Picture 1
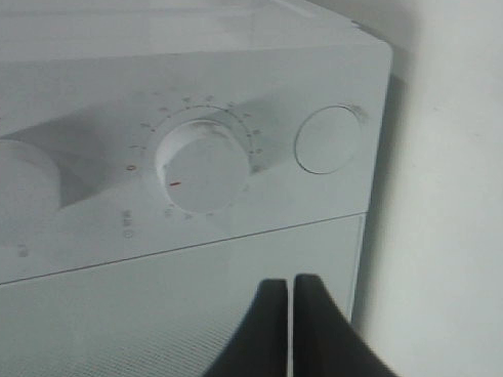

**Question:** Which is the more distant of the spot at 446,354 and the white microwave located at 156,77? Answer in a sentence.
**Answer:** That's the spot at 446,354.

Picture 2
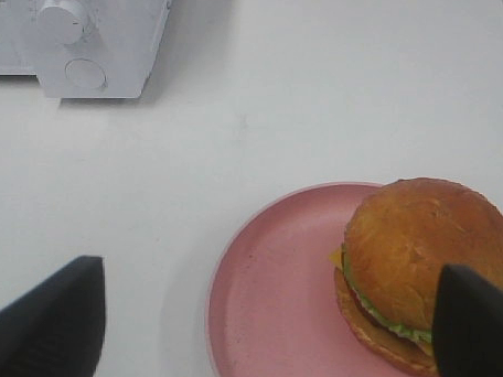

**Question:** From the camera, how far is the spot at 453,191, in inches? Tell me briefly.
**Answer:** 13 in, roughly.

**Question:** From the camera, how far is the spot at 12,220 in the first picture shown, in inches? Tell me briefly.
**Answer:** Around 8 in.

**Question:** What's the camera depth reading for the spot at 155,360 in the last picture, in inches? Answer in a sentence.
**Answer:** It's roughly 15 in from the lens.

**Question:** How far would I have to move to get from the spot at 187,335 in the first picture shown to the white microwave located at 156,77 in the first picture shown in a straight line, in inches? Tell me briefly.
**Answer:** Approximately 6 in.

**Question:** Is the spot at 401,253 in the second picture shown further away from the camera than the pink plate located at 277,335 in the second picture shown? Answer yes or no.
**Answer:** No.

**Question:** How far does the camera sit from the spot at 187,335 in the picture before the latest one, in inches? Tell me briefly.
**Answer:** Estimated at 11 in.

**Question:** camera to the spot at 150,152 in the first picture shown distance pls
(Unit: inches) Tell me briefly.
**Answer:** 8 in or so.

